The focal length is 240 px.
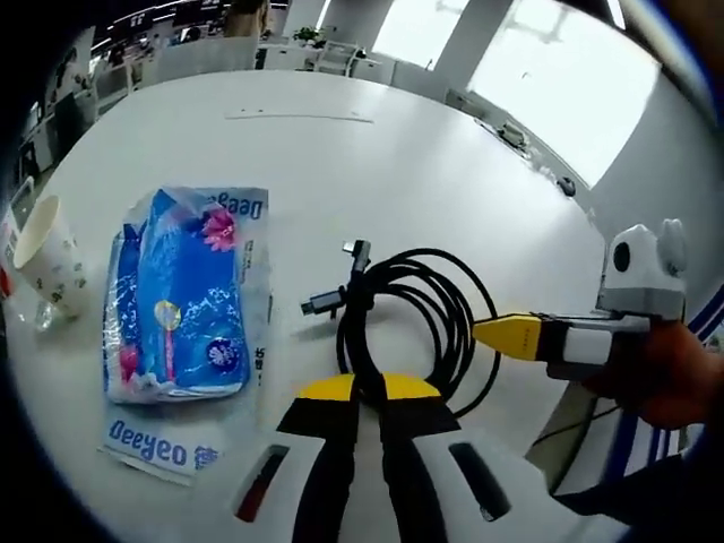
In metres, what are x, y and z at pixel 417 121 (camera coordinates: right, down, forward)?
(0.137, -0.413, 0.566)

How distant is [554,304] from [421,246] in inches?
9.39

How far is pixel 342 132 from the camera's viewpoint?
0.353 metres

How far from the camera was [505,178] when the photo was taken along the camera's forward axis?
540 millimetres

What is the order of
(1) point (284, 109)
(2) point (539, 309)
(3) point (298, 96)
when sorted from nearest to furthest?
(2) point (539, 309), (1) point (284, 109), (3) point (298, 96)

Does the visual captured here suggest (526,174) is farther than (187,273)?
Yes

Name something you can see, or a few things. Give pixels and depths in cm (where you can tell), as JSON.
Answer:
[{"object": "paper cup", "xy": [45, 260]}, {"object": "coiled black cable", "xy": [402, 322]}, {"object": "blue tissue pack", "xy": [181, 300], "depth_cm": 11.0}, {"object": "white table", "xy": [341, 170], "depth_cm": 27.8}]

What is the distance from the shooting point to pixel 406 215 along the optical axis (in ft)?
0.862

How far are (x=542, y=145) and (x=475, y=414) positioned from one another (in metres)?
2.510

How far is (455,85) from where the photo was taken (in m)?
2.092

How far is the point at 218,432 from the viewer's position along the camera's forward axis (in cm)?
8.7

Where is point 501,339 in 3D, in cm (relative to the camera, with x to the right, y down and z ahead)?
(8.4, 4.5, 13.0)

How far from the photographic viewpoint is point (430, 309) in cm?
18.6

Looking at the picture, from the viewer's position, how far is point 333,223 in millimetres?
218

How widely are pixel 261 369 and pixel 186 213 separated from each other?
122 mm

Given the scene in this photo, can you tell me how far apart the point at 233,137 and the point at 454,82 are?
3014 millimetres

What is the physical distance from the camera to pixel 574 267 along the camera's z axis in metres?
0.397

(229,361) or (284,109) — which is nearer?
(229,361)
